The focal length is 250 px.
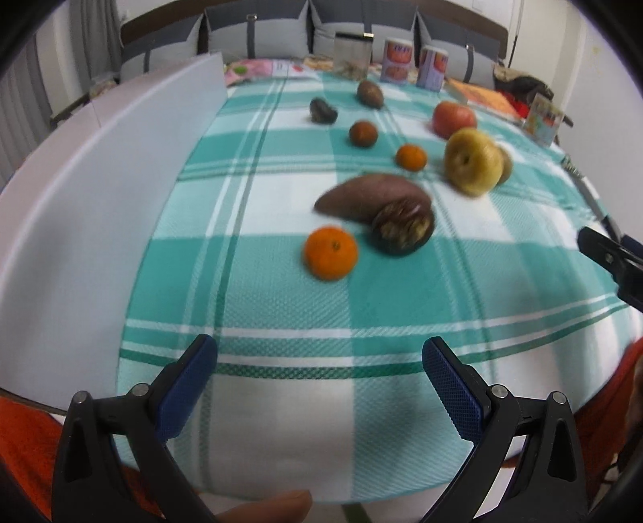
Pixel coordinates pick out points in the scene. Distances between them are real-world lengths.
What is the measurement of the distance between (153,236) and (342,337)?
17.3 centimetres

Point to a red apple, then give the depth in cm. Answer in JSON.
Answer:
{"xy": [454, 117], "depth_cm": 25.1}

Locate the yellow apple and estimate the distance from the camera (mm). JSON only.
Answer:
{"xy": [474, 160], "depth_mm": 182}

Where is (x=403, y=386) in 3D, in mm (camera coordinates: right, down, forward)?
(47, 66, 120)

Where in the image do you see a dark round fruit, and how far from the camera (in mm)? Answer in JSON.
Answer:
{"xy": [402, 228], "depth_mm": 147}

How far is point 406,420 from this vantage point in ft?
0.36

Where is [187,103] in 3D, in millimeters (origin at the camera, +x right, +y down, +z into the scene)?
(-151, -187, 211)

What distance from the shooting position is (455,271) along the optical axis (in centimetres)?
16.2

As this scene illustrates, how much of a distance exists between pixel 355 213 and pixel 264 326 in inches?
3.94

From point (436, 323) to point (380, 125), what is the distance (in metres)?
0.27

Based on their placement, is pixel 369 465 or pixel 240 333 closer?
pixel 369 465

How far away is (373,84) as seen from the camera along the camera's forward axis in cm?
32.2

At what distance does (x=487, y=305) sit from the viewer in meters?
0.15

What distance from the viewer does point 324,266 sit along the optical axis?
5.68 inches

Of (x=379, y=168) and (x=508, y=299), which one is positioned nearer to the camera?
(x=508, y=299)

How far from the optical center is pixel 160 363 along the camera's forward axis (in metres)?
0.12

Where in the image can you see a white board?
(101, 200)

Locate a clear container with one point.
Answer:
[352, 54]

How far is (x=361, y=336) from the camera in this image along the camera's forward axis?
5.38 inches

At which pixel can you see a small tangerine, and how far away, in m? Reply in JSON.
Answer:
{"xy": [410, 156], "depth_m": 0.216}

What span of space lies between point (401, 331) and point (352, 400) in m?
0.05

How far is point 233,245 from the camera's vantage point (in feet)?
0.56

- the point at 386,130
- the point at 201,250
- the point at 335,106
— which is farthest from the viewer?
the point at 335,106
